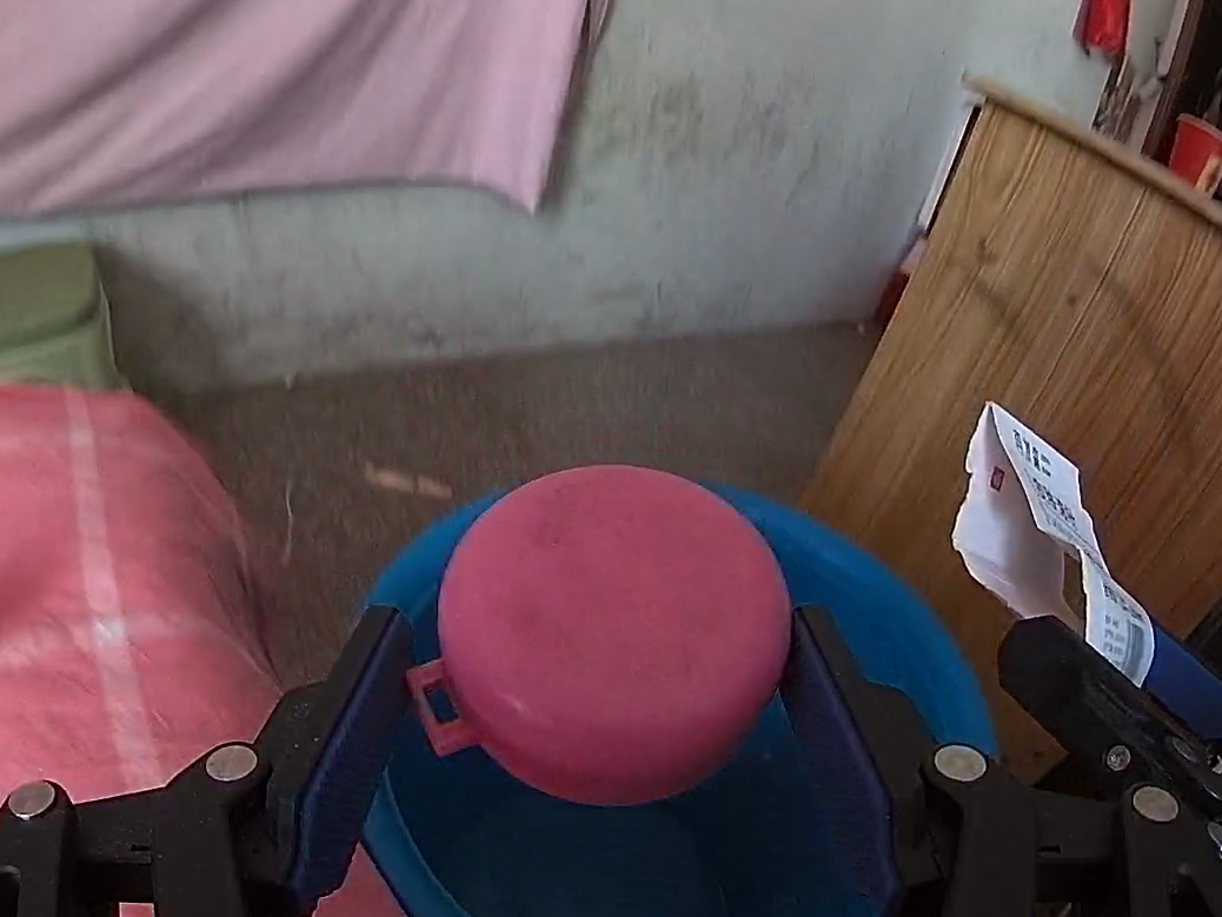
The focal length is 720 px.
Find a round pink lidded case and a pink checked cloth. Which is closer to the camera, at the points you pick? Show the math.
Round pink lidded case: at (610, 628), depth ≈ 7.9 cm
Pink checked cloth: at (33, 584), depth ≈ 16.4 cm
Comparison: 7.9 < 16.4
Closer to the camera: round pink lidded case
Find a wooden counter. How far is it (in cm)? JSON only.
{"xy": [1137, 337], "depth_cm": 42.0}
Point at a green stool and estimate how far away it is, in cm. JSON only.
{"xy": [15, 313], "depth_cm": 57.9}
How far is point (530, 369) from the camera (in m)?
1.30
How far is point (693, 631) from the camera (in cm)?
8.0
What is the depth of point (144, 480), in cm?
22.5
